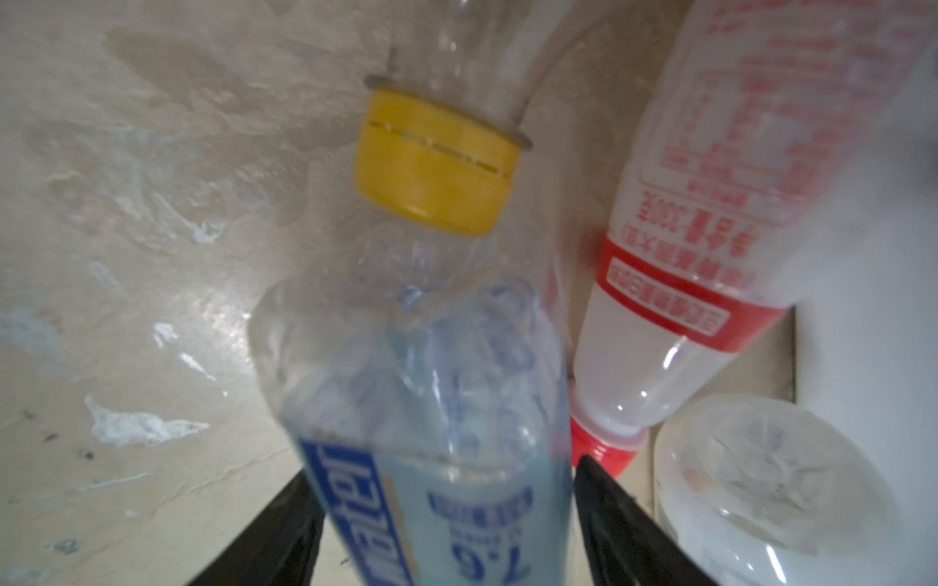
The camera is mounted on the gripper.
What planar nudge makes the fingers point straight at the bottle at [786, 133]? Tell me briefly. Approximately 5.9 centimetres right and 8.4 centimetres up.
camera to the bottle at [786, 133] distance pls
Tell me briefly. Maybe 5.8 centimetres.
